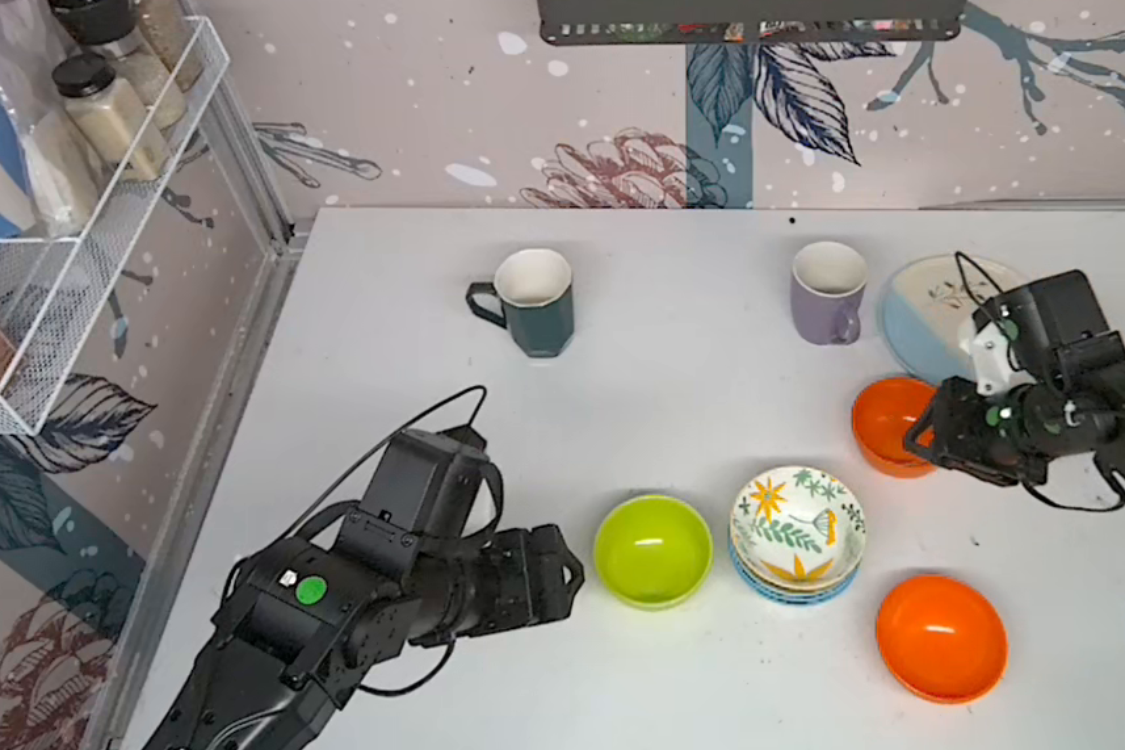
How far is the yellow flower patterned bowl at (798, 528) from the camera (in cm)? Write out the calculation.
Endpoints: (752, 481), (845, 575)
Physical size ≈ 12.0 cm
Size in pixels = √((845 - 752)² + (575 - 481)²) = 132 px
Focal length ≈ 950 px
Depth = focal length · physical size / size in pixels = 950 · 12.0 / 132 = 86.4 cm
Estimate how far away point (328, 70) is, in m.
1.11
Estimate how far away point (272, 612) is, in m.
0.50
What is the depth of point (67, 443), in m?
0.88
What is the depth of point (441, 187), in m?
1.24
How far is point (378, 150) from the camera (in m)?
1.20
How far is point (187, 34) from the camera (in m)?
0.89
